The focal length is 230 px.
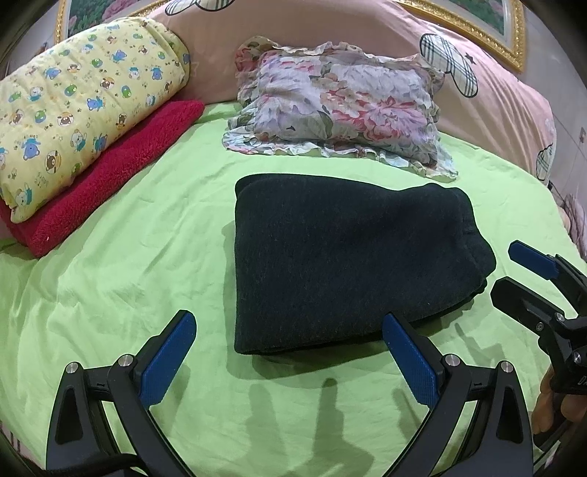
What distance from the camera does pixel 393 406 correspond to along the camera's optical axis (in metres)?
0.130

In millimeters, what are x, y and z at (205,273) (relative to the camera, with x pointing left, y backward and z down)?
(78, -199, 26)

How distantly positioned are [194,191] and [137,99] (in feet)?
0.846

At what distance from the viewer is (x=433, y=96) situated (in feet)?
1.191

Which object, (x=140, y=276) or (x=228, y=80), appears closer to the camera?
(x=140, y=276)

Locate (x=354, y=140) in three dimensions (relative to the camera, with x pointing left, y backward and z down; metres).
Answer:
(-0.117, -0.364, -0.190)

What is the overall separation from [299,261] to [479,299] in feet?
0.766

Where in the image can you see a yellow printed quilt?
(85, 106)

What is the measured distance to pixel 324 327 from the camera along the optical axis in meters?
0.130

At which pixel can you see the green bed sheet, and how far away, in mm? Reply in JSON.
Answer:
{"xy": [139, 264], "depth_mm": 195}

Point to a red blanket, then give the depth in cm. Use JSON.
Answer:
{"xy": [109, 179], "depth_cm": 25.6}

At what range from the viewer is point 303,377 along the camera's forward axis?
0.147 metres

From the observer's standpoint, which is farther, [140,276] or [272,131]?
[272,131]

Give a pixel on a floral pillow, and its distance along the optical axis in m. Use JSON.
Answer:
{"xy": [338, 102], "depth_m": 0.337}

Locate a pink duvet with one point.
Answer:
(366, 29)

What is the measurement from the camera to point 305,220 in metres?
0.168

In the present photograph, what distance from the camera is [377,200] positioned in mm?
179

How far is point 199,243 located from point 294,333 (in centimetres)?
14.6

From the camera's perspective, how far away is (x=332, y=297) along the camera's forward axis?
143 millimetres

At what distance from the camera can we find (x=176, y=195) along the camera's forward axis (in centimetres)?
26.8

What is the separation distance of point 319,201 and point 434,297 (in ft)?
0.401

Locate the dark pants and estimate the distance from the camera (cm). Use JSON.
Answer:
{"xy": [347, 259], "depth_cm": 16.3}

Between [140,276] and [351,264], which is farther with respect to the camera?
[140,276]
